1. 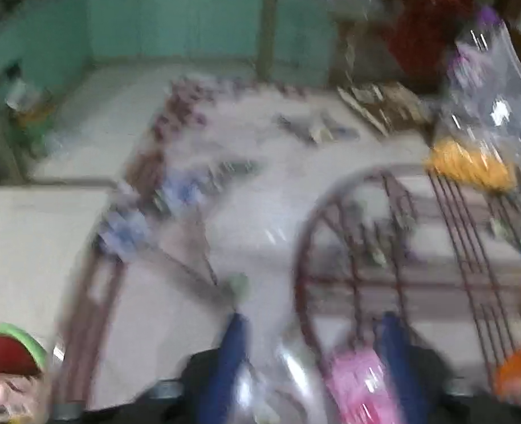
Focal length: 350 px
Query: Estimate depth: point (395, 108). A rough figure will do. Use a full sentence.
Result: From the viewpoint of this photo, point (395, 108) is 548 mm away.
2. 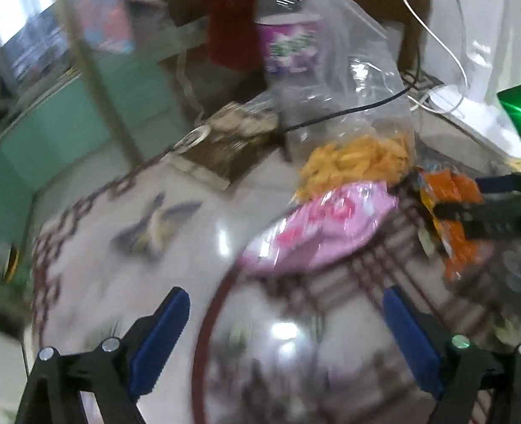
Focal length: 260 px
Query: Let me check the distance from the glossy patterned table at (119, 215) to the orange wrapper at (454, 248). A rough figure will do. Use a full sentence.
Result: The straight-line distance between the glossy patterned table at (119, 215) and the orange wrapper at (454, 248) is 407 mm.
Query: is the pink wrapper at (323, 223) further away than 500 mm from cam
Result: Nope.
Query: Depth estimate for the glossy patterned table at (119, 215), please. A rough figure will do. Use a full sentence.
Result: The photo places the glossy patterned table at (119, 215) at a depth of 333 mm.
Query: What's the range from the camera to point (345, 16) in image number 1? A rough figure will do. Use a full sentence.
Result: The estimated depth of point (345, 16) in image number 1 from the camera is 941 mm.
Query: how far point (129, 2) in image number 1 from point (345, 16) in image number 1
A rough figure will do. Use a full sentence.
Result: As the crow flies, point (129, 2) in image number 1 to point (345, 16) in image number 1 is 1935 mm.
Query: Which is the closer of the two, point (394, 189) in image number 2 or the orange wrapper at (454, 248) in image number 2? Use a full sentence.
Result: Between point (394, 189) in image number 2 and the orange wrapper at (454, 248) in image number 2, the lens is nearest to the orange wrapper at (454, 248) in image number 2.
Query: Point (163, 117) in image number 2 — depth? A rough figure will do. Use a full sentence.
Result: The camera sees point (163, 117) in image number 2 at a depth of 883 mm.
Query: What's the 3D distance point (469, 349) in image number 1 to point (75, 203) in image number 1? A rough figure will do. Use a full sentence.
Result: From point (469, 349) in image number 1 to point (75, 203) in image number 1 it is 1573 mm.
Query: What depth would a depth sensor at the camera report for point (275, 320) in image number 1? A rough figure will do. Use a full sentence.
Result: The camera sees point (275, 320) in image number 1 at a depth of 319 mm.
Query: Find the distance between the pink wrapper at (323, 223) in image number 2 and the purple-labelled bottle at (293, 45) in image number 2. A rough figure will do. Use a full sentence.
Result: The actual distance between the pink wrapper at (323, 223) in image number 2 and the purple-labelled bottle at (293, 45) in image number 2 is close to 166 mm.
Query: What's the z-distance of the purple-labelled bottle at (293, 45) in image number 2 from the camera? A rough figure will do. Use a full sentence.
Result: The distance from the camera to the purple-labelled bottle at (293, 45) in image number 2 is 202 mm.
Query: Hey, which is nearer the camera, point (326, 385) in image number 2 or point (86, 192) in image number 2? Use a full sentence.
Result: Looking at point (326, 385) in image number 2 and point (86, 192) in image number 2, what sits nearer the lens is point (326, 385) in image number 2.
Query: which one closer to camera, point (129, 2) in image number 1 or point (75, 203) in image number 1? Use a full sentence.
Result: Comparing point (129, 2) in image number 1 and point (75, 203) in image number 1, the smaller distance from the camera belongs to point (75, 203) in image number 1.
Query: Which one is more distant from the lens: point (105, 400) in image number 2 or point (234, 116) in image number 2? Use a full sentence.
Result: Between point (105, 400) in image number 2 and point (234, 116) in image number 2, the one lying at greater depth is point (234, 116) in image number 2.
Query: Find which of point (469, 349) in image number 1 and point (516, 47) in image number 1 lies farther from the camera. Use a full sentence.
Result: Seen from the camera, of point (469, 349) in image number 1 and point (516, 47) in image number 1 the further one is point (516, 47) in image number 1.
